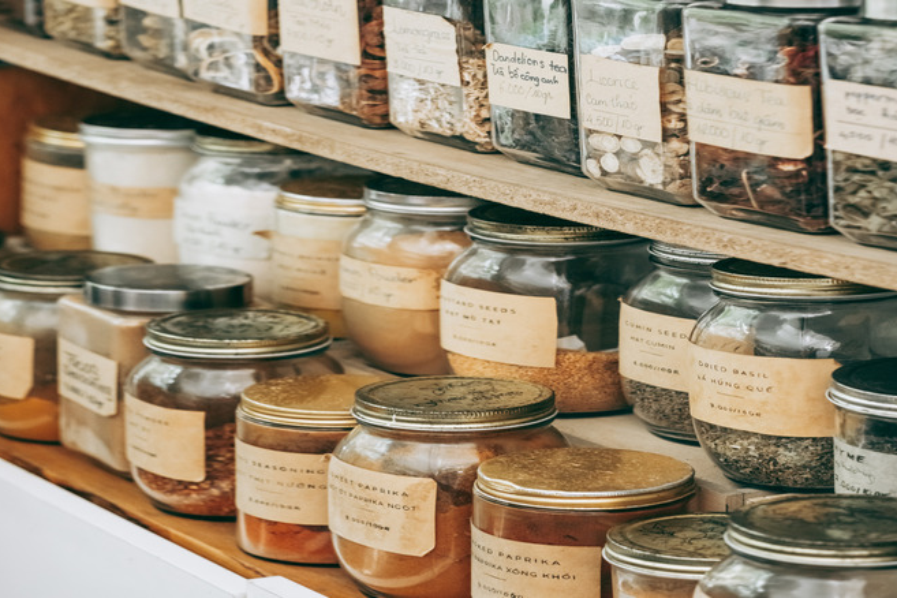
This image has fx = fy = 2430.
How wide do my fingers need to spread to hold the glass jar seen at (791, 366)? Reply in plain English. About 10.5 centimetres, judging by the image.
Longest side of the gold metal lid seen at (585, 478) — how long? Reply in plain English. I'd put the gold metal lid seen at (585, 478) at 9.0 centimetres.
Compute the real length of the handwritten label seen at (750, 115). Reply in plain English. I'd put the handwritten label seen at (750, 115) at 5.1 centimetres.
